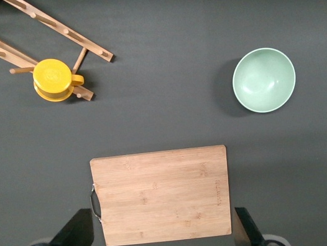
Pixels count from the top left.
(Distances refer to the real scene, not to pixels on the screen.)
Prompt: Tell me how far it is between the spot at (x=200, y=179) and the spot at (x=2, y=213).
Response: 52.1 centimeters

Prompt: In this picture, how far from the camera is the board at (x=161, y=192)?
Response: 59.6 centimeters

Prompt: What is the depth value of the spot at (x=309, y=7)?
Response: 52.4 centimeters

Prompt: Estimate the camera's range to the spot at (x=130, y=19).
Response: 55.0 centimeters

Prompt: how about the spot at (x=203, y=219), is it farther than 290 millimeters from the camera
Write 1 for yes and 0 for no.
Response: 1

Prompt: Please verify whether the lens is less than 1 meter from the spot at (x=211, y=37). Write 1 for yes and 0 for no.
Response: 1

